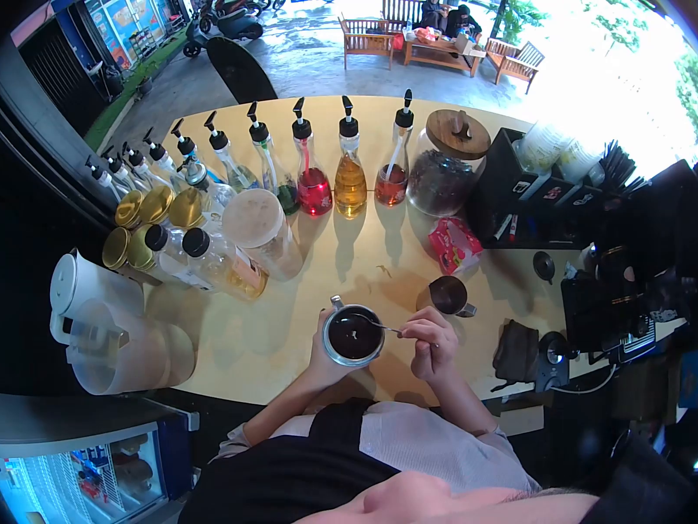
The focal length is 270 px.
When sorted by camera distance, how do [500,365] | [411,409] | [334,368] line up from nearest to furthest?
[411,409], [334,368], [500,365]

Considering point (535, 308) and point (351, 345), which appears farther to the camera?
point (535, 308)

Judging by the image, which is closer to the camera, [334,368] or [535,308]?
[334,368]

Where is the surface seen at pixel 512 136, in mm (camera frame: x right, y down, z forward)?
(305, -237, 394)

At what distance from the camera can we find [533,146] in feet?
1.119

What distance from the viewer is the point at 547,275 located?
0.545 metres

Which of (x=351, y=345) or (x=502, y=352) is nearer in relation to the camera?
(x=351, y=345)

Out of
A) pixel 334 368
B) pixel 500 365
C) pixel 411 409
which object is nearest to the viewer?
pixel 411 409

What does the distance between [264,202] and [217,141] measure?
151 millimetres

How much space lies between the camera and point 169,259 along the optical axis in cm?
39.1

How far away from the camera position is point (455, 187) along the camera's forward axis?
52.2cm

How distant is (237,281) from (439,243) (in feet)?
1.454

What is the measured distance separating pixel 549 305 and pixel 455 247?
31.8 cm

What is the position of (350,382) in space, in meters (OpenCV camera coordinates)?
(0.002, 0.230, 0.476)

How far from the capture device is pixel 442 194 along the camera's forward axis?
1.714 ft

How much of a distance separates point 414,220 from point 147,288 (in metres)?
0.680

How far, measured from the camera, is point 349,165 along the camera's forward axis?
46.6 cm

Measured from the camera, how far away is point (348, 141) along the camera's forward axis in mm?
402

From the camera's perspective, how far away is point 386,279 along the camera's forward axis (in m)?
0.548

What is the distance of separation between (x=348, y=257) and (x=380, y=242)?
78mm

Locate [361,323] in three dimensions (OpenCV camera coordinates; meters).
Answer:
(0.018, 0.086, 0.371)

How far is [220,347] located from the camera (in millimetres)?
492

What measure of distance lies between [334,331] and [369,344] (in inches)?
2.08
